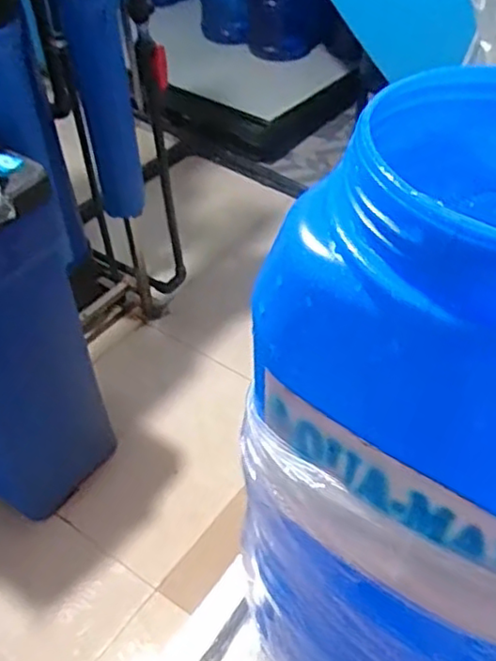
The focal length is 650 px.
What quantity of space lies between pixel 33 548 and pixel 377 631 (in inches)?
53.14

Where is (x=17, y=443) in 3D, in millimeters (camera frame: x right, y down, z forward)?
(-471, 233, 1357)

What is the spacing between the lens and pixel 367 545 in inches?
9.81

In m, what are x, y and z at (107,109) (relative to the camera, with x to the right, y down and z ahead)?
(-0.302, -0.476, 1.459)

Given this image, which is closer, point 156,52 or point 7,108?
point 7,108

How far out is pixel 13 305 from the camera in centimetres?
115.8

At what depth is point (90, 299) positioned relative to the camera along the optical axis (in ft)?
6.373

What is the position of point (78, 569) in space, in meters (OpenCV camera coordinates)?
(-0.378, 0.535, 1.458)

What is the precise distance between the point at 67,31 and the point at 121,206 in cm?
38.4

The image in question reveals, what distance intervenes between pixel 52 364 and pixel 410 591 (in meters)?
1.173

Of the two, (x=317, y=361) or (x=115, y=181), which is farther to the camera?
(x=115, y=181)

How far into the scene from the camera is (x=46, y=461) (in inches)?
56.49

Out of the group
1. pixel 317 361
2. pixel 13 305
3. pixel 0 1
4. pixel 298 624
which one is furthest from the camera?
pixel 13 305

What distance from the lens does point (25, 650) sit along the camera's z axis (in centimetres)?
131.8

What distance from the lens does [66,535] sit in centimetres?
150.0

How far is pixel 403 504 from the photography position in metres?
0.231

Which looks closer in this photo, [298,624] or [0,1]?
[298,624]

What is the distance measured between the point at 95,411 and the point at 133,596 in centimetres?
41.3

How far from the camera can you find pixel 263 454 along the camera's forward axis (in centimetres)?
27.9

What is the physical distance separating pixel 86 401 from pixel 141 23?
806 millimetres

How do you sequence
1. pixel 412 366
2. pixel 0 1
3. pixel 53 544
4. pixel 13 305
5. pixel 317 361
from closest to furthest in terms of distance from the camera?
pixel 412 366 → pixel 317 361 → pixel 0 1 → pixel 13 305 → pixel 53 544

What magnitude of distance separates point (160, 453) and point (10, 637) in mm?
492

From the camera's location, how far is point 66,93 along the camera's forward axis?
1634 millimetres
